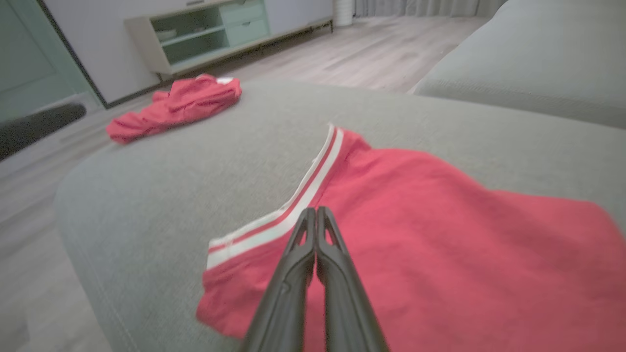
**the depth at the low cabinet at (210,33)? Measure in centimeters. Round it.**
Around 195 centimeters.

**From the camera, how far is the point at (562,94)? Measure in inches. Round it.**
Approximately 16 inches.

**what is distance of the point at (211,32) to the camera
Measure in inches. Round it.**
76 inches or so.

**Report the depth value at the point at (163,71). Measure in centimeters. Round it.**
Roughly 175 centimeters.

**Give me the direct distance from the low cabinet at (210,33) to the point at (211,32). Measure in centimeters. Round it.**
My estimate is 3 centimeters.

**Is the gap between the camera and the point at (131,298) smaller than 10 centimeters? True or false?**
False.

